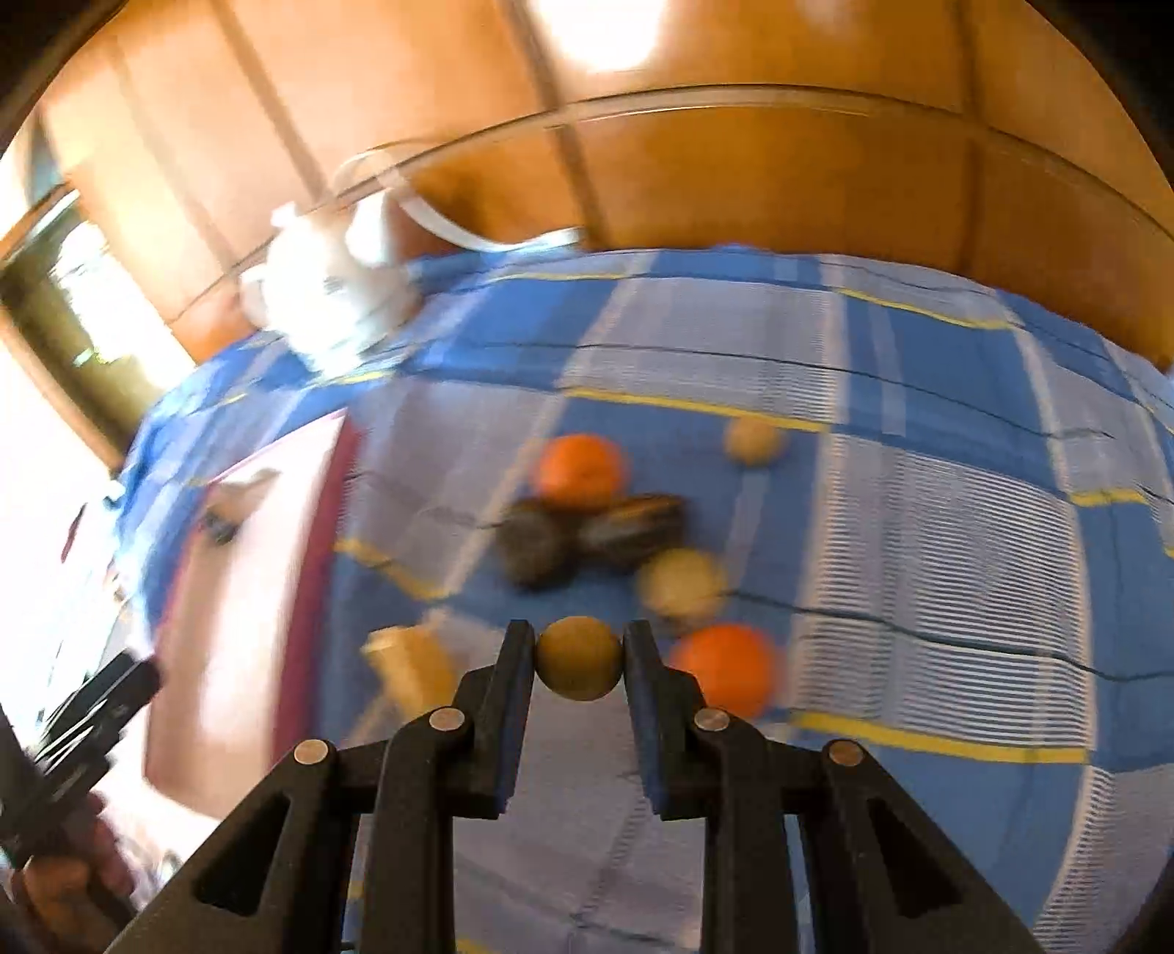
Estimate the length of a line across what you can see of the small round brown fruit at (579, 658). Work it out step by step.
True size ≈ 2.3 cm
Endpoints: (579, 616), (579, 701)
Size in the image = 701 − 616 = 85 px
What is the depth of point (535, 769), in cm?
16.4
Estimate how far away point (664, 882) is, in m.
0.12
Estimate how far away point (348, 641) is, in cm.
20.0
